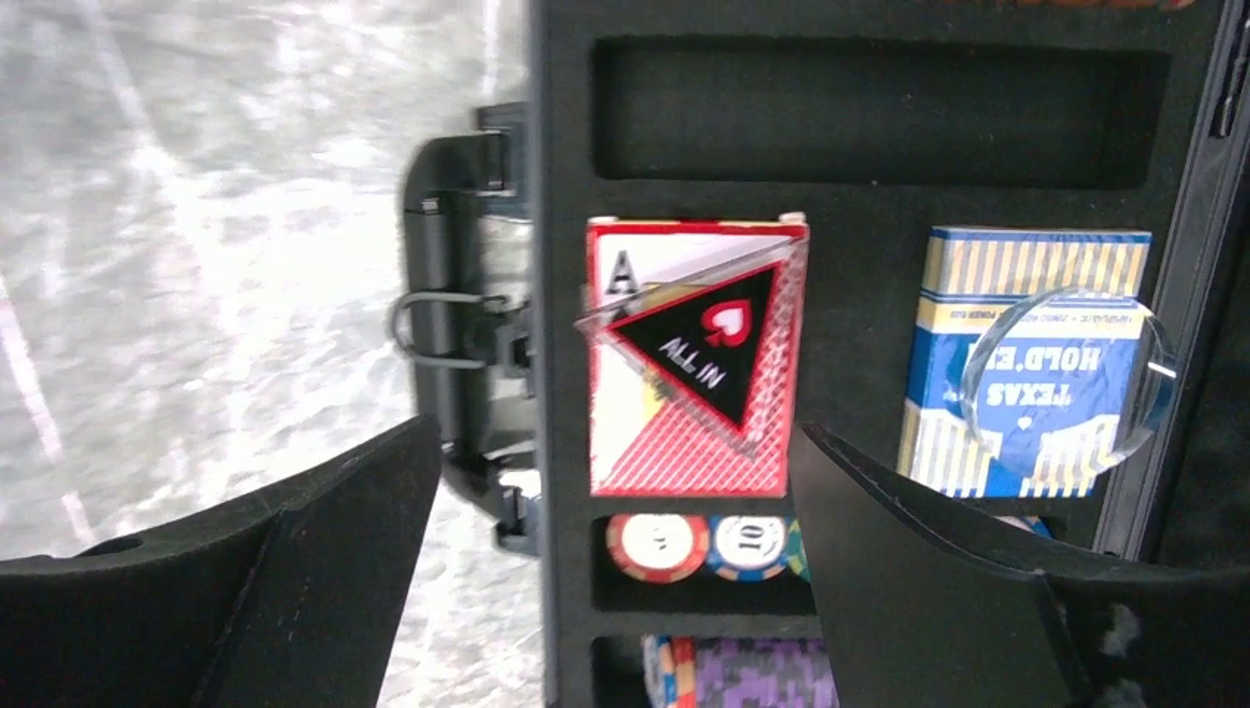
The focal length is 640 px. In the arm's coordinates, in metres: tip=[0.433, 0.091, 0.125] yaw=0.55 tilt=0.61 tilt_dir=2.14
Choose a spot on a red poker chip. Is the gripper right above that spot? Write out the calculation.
Red poker chip: at (658, 542)
Going straight down, the gripper lands at: (622, 365)
Gap right in the picture ≈ 0.012 m
Gap up in the picture ≈ -0.079 m
Picture right, in the arm's axes = (cos(yaw), sin(yaw)) = (cos(0.55), sin(0.55)) = (0.853, 0.523)
Picture up, in the arm's axes = (-sin(yaw), cos(yaw)) = (-0.523, 0.853)
Move = gap right × picture right + gap up × picture up = 0.012 × (0.853, 0.523) + (-0.079) × (-0.523, 0.853) = (0.052, -0.061) m
New position = tip + move = (0.433, 0.091) + (0.052, -0.061) = (0.485, 0.030) m
Length of the move = √(0.052² + (-0.061)²) = 0.080 m
Lined up (within 0.02 m)? 0.080 ≥ 0.02, so no
